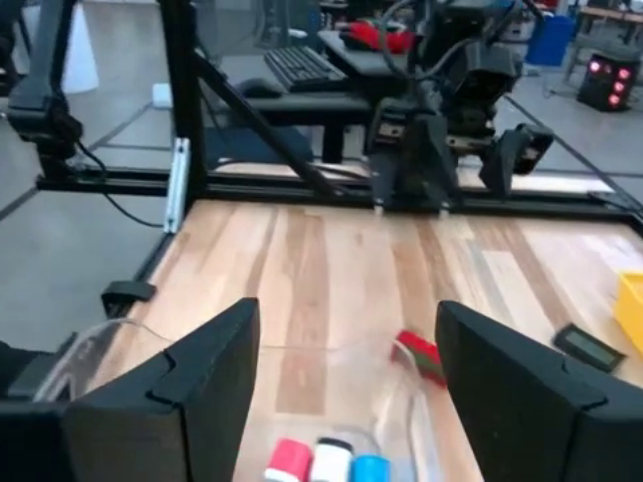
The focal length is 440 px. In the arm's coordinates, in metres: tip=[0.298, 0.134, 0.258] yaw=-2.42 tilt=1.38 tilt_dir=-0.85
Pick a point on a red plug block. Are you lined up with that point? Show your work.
Red plug block: at (422, 348)
Spot straight below the gripper: below the image
Gap right in the image ≈ 0.106 m
Gap up in the image ≈ 0.230 m
Image right, in the arm's axes = (cos(yaw), sin(yaw)) = (cos(-2.42), sin(-2.42)) = (-0.751, -0.661)
Image up, in the arm's axes = (-sin(yaw), cos(yaw)) = (0.661, -0.751)
Move = gap right × image right + gap up × image up = 0.106 × (-0.751, -0.661) + 0.230 × (0.661, -0.751) = (0.072, -0.243) m
Goal = tip + move = (0.298, 0.134) + (0.072, -0.243) = (0.370, -0.109) m
Length of the move = √(0.072² + (-0.243)²) = 0.253 m
Lined up (within 0.02 m)? 0.253 ≥ 0.02, so no
